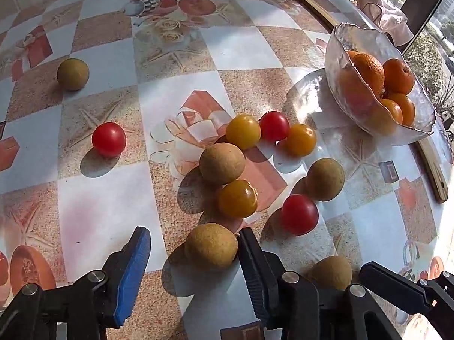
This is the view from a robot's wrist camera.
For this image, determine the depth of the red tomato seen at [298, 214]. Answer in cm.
The red tomato seen at [298, 214] sits about 11.7 centimeters away.
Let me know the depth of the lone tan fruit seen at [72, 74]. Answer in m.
0.146 meters, roughly.
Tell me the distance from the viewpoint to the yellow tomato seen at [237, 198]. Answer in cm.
Around 11.8 centimeters.
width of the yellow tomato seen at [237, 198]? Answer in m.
It's about 0.022 meters across.
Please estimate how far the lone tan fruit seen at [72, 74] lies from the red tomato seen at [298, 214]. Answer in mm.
Approximately 179 millimeters.
